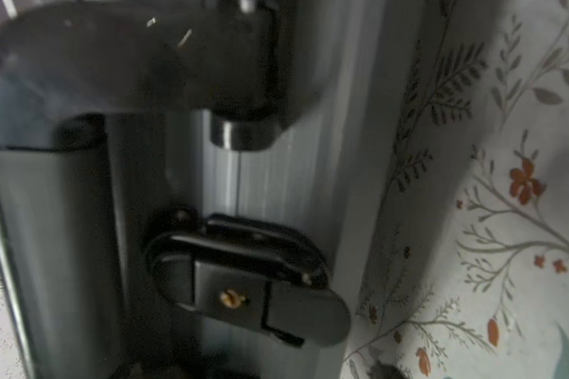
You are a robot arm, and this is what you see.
How wide must the gripper open to fit around the black latch seen at column 243, row 271? Reply in plain English.
I'd estimate 0.029 metres.
Guess the length of the black latch seen at column 243, row 271. Reply in plain English.
Probably 0.055 metres.
From this vantage point, how far off is the black latch seen at column 243, row 271? Reply in plain English.
It's about 0.100 metres away.
